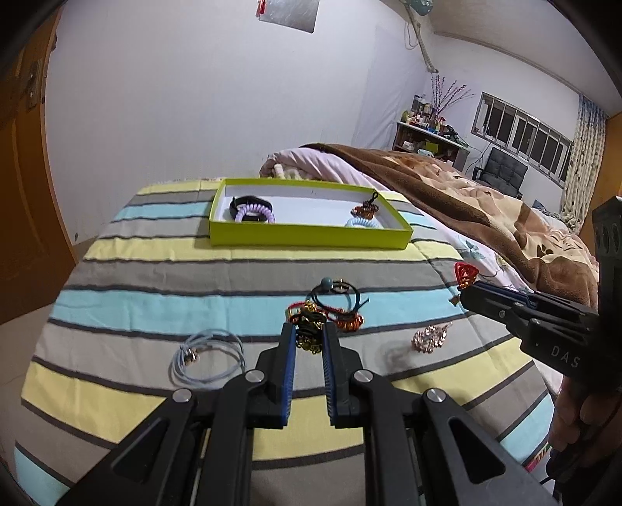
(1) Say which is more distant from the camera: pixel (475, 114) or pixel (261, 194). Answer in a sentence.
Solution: Of pixel (475, 114) and pixel (261, 194), the camera is farther from pixel (475, 114).
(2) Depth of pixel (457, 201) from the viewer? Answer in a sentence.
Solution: Pixel (457, 201) is at a depth of 65.7 cm.
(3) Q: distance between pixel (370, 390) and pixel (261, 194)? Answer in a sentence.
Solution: Between pixel (370, 390) and pixel (261, 194), the distance is 37.8 cm.
